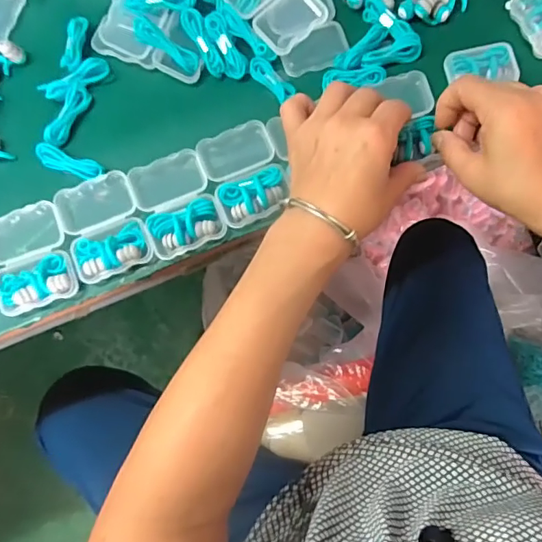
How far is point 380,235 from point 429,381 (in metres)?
0.495

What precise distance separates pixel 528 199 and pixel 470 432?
23.9cm

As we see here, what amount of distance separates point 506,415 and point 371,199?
0.300 meters

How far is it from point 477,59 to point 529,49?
0.168 ft

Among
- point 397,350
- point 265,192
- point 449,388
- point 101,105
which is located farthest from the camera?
point 397,350

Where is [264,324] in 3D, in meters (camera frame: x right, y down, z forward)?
(-0.002, 0.033, 0.288)

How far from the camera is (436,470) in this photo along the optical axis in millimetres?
359

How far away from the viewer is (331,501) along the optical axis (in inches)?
13.47

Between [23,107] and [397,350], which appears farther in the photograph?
[397,350]

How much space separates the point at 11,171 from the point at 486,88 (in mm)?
368

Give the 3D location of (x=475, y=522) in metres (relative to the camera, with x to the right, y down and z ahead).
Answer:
(0.137, 0.169, 0.292)

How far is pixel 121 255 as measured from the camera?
366 millimetres

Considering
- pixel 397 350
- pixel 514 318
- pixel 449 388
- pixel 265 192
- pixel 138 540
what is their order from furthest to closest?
pixel 514 318
pixel 397 350
pixel 449 388
pixel 265 192
pixel 138 540

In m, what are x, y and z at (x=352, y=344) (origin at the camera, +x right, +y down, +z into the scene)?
(0.111, 0.098, 0.614)

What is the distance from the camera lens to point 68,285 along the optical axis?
0.371 m

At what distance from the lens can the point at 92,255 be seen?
375 mm

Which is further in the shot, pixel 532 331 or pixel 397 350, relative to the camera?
pixel 532 331

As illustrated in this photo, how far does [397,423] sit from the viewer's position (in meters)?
0.489

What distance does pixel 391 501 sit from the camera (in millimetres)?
335

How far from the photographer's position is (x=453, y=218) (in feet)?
3.159

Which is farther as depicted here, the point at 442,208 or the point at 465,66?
the point at 442,208

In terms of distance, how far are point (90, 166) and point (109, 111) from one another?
2.46 inches

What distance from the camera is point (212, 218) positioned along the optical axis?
1.213 feet
